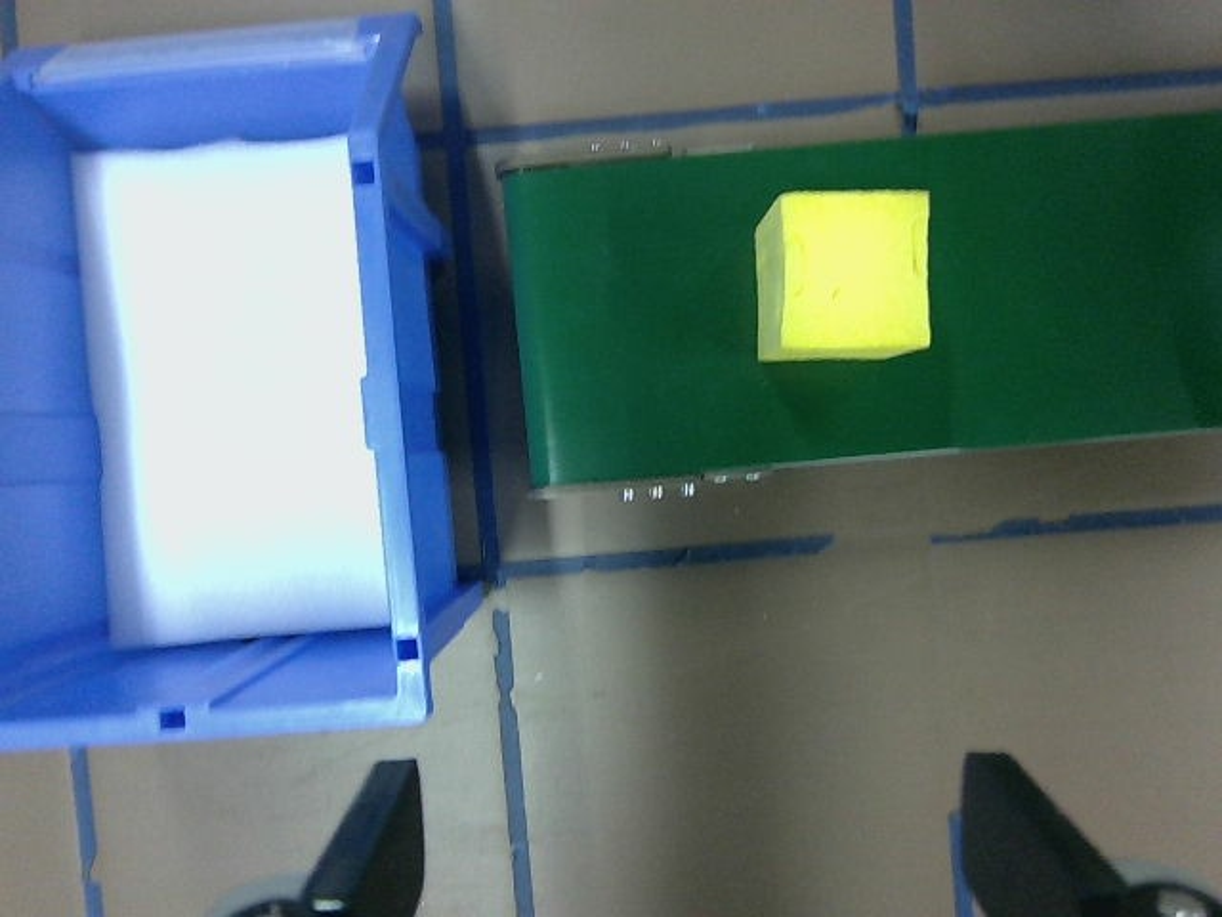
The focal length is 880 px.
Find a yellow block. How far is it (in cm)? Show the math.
Location: (842, 256)
Endpoints: (842, 191), (842, 358)
Size in pixels = 358 - 191 = 167 px
Real size: about 6.5 cm
Distance from the camera = focal length * real size / size in pixels = 880 * 6.5 / 167 = 34.3 cm
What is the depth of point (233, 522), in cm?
45.7
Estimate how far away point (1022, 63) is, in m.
0.46
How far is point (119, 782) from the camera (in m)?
0.49
